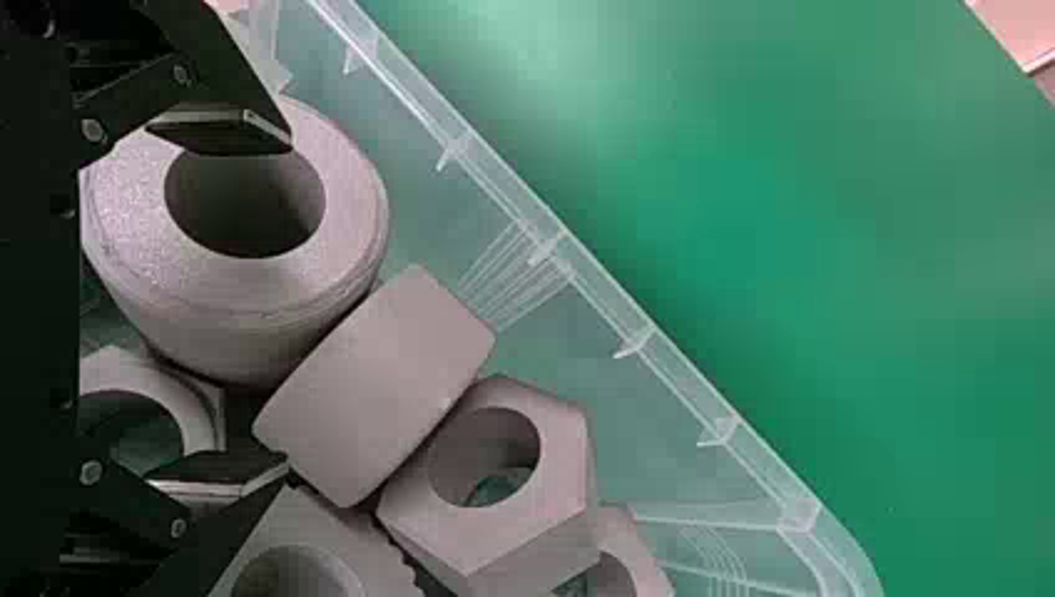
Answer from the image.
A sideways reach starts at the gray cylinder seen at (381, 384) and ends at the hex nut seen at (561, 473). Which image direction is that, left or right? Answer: Right
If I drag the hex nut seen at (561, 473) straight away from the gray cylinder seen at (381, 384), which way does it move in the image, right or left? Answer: Right
